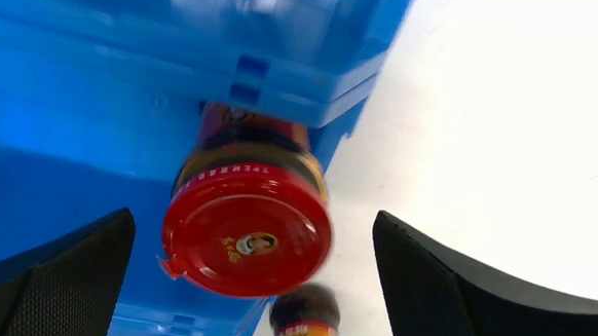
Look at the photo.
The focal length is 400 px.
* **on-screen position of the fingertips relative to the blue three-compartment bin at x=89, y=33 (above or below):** Below.
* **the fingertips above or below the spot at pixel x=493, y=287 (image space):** Above.
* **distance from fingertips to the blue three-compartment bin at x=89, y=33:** 8.5 centimetres.
